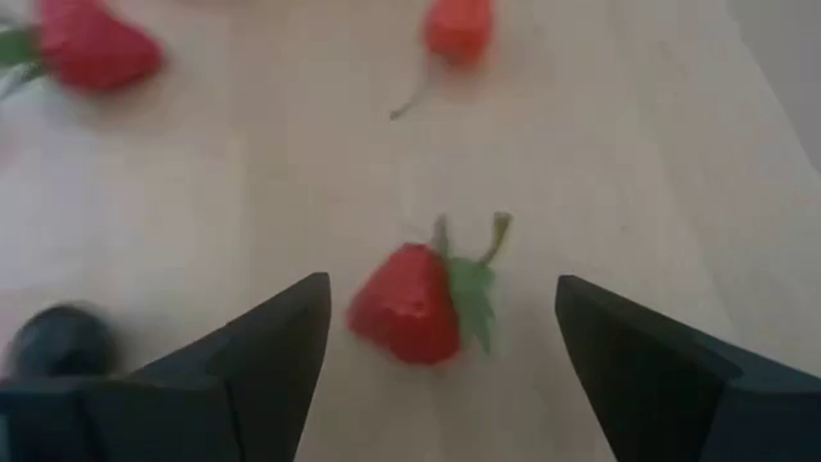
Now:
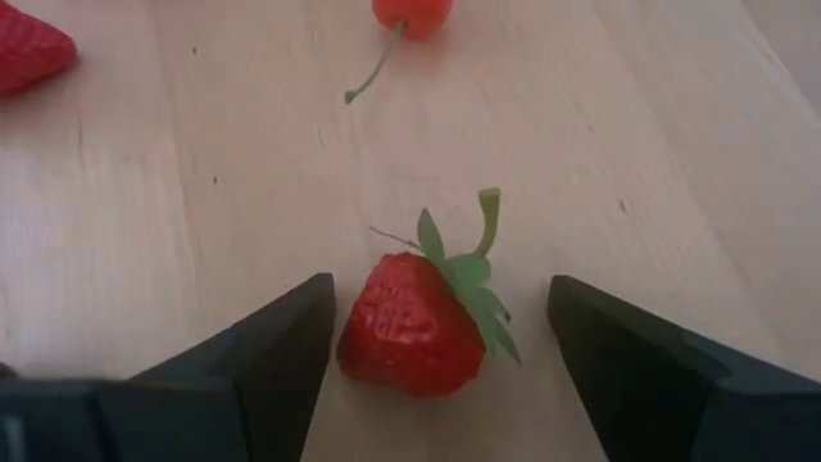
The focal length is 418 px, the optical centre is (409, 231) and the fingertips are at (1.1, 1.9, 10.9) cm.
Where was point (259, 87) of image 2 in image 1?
[317, 98]
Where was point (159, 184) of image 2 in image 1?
[226, 177]
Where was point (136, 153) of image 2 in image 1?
[209, 149]
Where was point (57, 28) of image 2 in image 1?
[151, 38]
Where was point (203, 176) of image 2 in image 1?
[263, 173]
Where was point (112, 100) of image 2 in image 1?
[190, 101]
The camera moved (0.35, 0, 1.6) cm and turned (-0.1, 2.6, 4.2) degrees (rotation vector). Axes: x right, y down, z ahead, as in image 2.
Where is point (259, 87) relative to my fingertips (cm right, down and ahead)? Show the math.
Match in image 1: (317, 98)
Lens distortion: small
With the camera's turn undone = (317, 98) rotated by (0.1, -2.6, -4.2) degrees = (287, 104)
Shift in x = 287 − 259 = 28 px
Pixels from centre = 287 − 409 = -122 px
Depth = (focal length × move right − pixels from centre × move ahead) ÷ shift = (418 × 0.35 − (-122) × 1.6) ÷ 28 = (146.3 − (-195.2)) ÷ 28 = 341.5 ÷ 28 = 12.2 cm
Right of the camera = (x − centre x) × depth ÷ focal length = (259 − 409) × 12.2 ÷ 418 = -4.4 cm
Down from the camera = (y − centre y) × depth ÷ focal length = (87 − 231) × 12.2 ÷ 418 = -4.2 cm
From the fingertips = (right, down, depth) − fingertips = (-4.4, -4.2, 12.2) − (1.1, 1.9, 10.9) = (-5.5, -6.1, 1.3) cm
Between the fingers? no
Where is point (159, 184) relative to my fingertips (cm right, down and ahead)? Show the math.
Match in image 1: (226, 177)
Lens distortion: small
With the camera's turn undone = (226, 177) rotated by (0.1, -2.6, -4.2) degrees = (199, 190)
Shift in x = 199 − 159 = 40 px
Pixels from centre = 199 − 409 = -210 px
Depth = (focal length × move right − pixels from centre × move ahead) ÷ shift = (418 × 0.35 − (-210) × 1.6) ÷ 40 = (146.3 − (-336)) ÷ 40 = 482.3 ÷ 40 = 12.1 cm
Right of the camera = (x − centre x) × depth ÷ focal length = (159 − 409) × 12.1 ÷ 418 = -7.2 cm
Down from the camera = (y − centre y) × depth ÷ focal length = (184 − 231) × 12.1 ÷ 418 = -1.4 cm
From the fingertips = (right, down, depth) − fingertips = (-7.2, -1.4, 12.1) − (1.1, 1.9, 10.9) = (-8.3, -3.3, 1.2) cm
Between the fingers? no
